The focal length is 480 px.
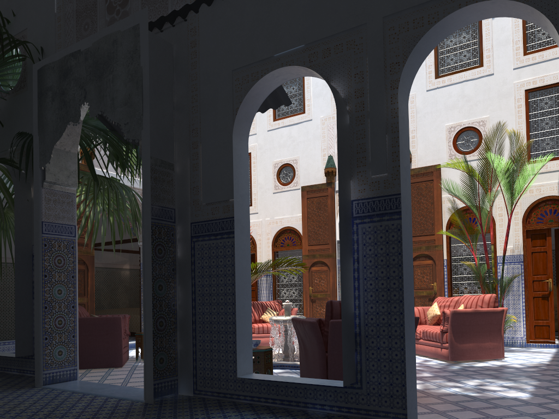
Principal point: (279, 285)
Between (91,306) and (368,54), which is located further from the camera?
(91,306)

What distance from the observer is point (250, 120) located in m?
2.79

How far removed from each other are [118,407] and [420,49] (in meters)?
2.45

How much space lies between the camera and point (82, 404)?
2.85m

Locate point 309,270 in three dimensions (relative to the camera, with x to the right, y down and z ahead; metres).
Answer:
(0.49, -0.23, 7.78)

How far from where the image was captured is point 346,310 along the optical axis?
7.77 feet

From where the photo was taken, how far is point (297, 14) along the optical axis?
2.64 meters

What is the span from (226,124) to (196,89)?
0.37 m

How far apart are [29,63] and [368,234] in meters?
3.50

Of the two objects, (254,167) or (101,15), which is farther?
(254,167)

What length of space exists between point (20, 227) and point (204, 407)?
245cm

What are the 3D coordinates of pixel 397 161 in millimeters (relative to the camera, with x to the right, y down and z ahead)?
(576, -604, 2330)

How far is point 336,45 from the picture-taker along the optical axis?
2517mm

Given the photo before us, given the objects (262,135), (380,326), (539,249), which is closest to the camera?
(380,326)

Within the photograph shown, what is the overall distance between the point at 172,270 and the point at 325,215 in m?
4.87

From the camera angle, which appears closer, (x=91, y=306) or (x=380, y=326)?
(x=380, y=326)

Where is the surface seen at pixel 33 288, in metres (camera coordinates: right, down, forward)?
(-2.09, 0.03, 4.05)

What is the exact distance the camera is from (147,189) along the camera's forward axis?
2.88 meters

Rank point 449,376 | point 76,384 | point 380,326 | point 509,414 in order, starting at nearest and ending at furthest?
point 380,326 < point 509,414 < point 76,384 < point 449,376

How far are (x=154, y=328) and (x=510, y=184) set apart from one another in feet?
14.4

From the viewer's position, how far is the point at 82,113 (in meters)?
3.65

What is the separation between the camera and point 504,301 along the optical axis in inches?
247

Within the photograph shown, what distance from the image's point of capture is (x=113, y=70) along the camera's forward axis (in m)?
3.05
